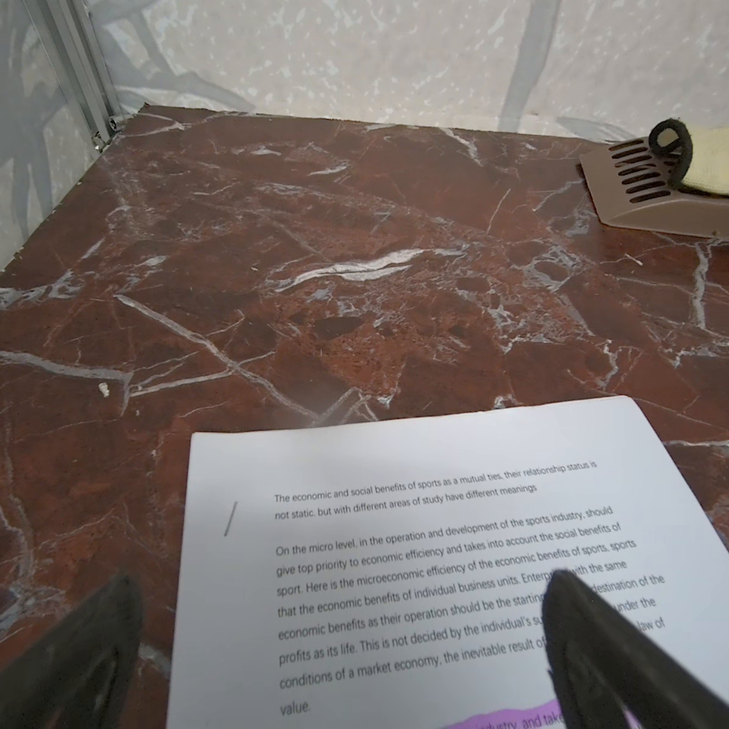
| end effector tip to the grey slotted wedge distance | 34 cm |
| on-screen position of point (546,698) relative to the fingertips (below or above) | below |
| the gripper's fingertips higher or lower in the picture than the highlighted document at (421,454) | lower |
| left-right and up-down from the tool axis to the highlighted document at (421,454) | 4 cm right / 3 cm down |
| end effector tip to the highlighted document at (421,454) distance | 10 cm |
